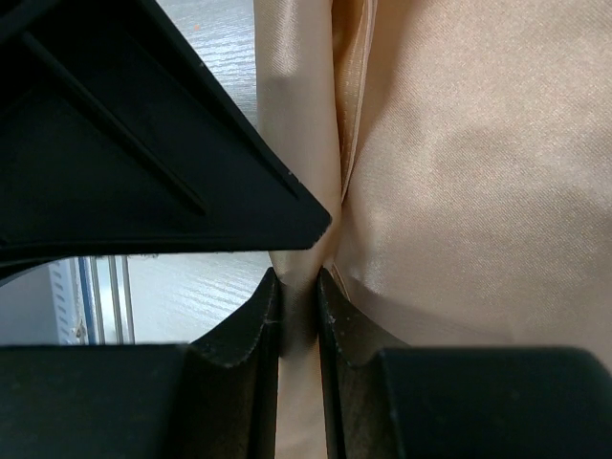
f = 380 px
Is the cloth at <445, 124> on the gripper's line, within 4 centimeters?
no
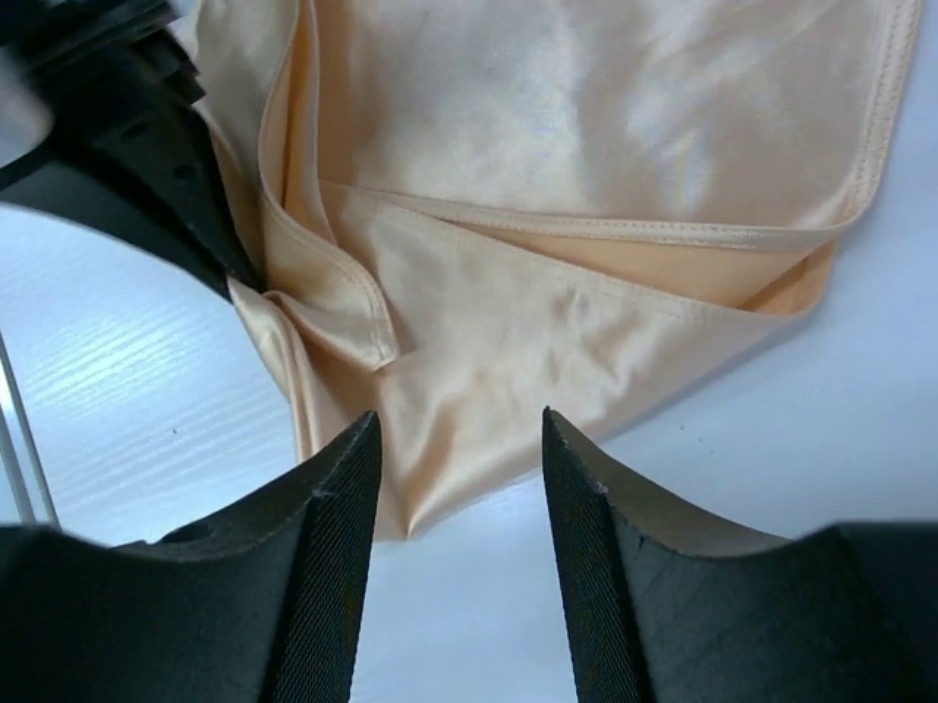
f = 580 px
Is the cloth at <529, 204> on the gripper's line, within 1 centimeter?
no
